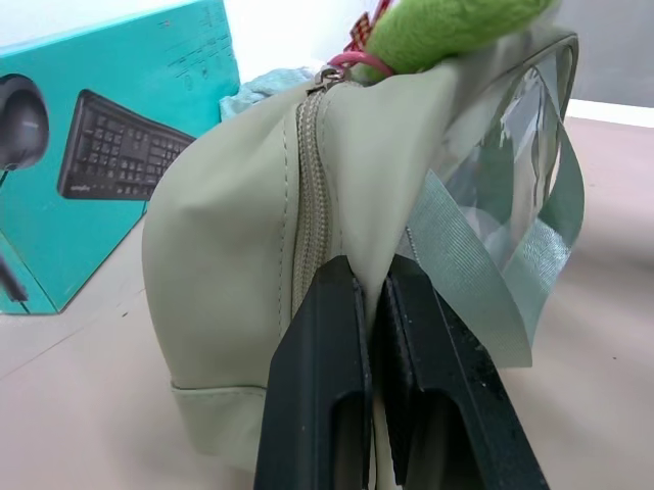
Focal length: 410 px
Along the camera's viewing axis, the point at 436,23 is 9.6 cm out.
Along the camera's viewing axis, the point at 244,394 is 12.5 cm out.
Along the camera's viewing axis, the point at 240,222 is 10.3 cm out.
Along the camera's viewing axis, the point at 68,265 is 28.3 cm out.
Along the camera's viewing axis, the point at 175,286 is 11.0 cm out.
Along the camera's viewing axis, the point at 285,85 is 59.2 cm out.
